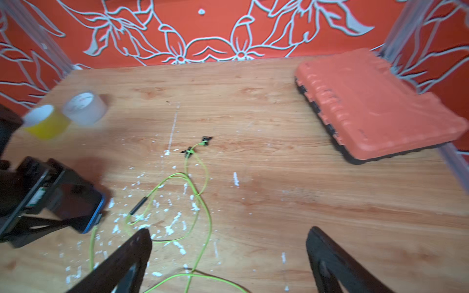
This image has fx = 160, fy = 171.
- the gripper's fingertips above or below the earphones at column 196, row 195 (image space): Below.
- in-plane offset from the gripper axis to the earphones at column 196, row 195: Left: 0.068 meters, then down: 0.140 meters.
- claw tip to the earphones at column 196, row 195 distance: 0.237 meters.
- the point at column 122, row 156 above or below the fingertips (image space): Above.
